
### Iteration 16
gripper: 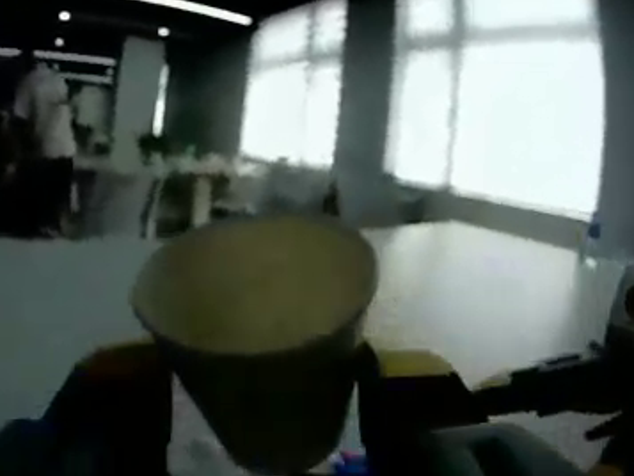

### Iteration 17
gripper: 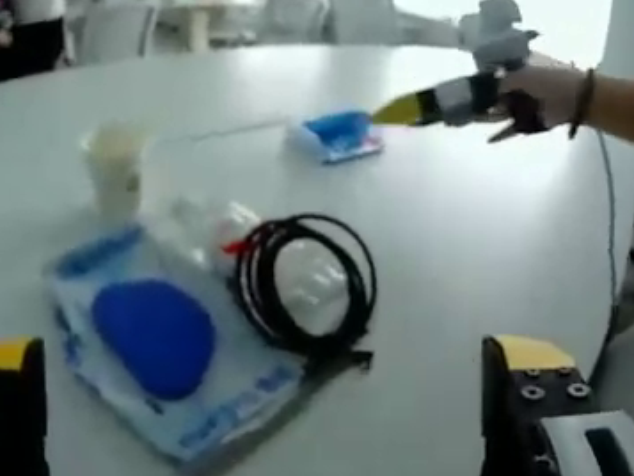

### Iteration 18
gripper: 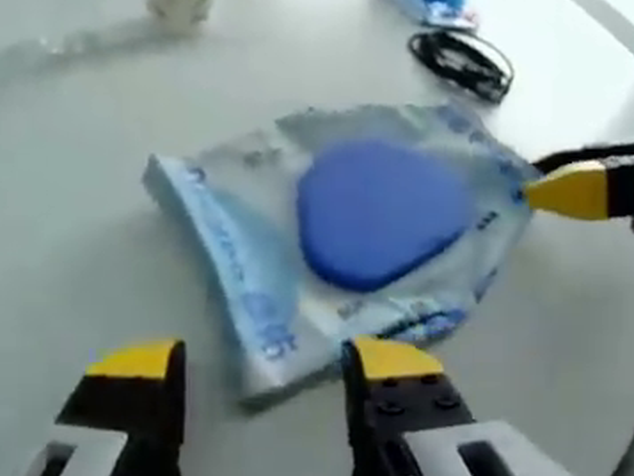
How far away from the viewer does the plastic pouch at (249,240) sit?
about 15 cm
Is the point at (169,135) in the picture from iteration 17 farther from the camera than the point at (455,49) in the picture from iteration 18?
yes
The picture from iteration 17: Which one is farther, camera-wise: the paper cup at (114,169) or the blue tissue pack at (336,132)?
the blue tissue pack
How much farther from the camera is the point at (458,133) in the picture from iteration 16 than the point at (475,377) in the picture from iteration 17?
223 cm
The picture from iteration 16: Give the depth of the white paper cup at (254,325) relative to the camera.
about 8 cm
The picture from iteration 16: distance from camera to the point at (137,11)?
about 412 cm
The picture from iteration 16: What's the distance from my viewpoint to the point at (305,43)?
about 362 cm
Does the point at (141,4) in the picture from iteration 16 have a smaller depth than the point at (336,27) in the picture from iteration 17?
no
